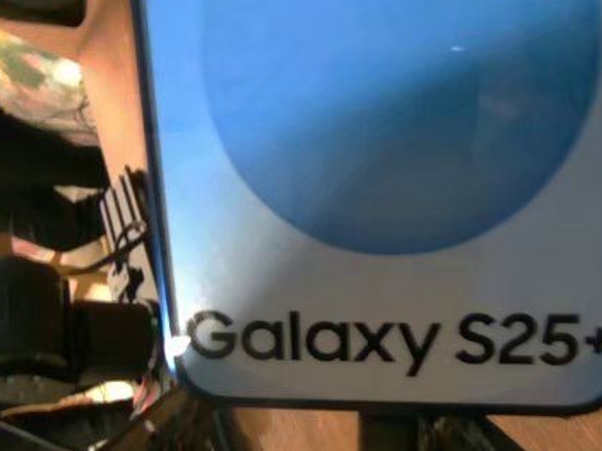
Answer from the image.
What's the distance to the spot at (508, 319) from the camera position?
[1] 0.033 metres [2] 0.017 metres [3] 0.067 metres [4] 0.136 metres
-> [3]
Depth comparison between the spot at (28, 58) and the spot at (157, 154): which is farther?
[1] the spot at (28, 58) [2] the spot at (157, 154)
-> [1]
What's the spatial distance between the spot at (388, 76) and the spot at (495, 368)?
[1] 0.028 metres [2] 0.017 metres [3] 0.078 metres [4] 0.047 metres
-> [4]
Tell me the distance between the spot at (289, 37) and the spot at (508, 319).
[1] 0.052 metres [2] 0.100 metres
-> [1]
